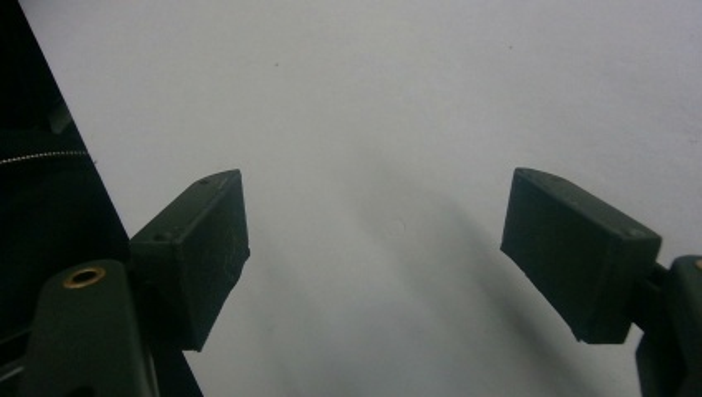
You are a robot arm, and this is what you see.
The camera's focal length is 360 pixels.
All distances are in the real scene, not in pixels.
(1) Measure the straight-line distance from the spot at (x=83, y=91) to the spot at (x=575, y=71). Roughly is fine.
Solution: Around 275 mm.
(2) Measure the straight-line distance from the spot at (x=437, y=169) to the spot at (x=406, y=222). Roughly is fine.
Solution: Around 25 mm.
(3) Measure the straight-line distance from the spot at (x=303, y=141) to the spot at (x=636, y=247). Roughly is fine.
Solution: Around 130 mm.
(4) Give the depth of the spot at (x=83, y=91) relative to the camera. Roughly is fine.
Solution: Around 229 mm.
(5) Find the distance between the spot at (x=437, y=169) and the camera. Roughly is fine.
Solution: Around 143 mm.
